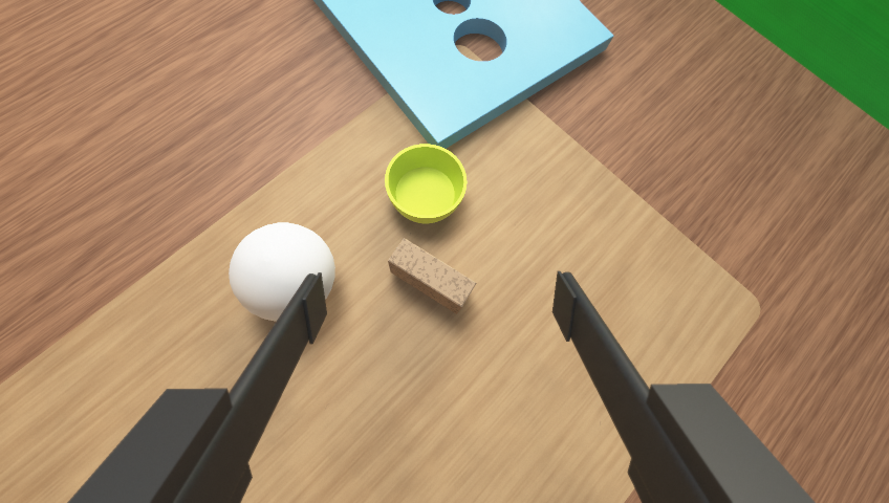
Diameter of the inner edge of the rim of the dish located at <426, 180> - 0.058 m
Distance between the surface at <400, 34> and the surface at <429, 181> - 0.141 m
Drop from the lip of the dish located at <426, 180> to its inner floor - 0.024 m
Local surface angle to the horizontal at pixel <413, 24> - 0°
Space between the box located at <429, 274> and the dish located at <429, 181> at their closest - 0.021 m
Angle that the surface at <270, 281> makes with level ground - 24°
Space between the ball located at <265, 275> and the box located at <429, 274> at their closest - 0.037 m
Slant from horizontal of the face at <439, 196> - 0°
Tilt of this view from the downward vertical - 17°
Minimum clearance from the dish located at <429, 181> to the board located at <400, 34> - 0.009 m
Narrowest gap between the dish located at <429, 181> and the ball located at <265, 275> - 0.058 m
